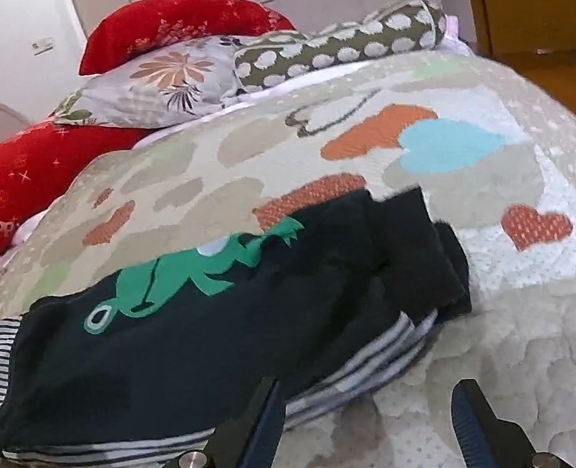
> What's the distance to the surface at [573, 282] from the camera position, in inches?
roughly 6.1 in
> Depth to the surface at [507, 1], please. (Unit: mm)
roughly 2059 mm
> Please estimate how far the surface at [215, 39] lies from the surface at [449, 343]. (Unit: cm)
roughly 99.2 cm
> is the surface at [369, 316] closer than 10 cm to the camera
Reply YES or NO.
NO
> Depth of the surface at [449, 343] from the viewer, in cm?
roughly 16.0 cm
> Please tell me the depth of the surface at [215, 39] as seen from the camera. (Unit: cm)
roughly 92.3 cm
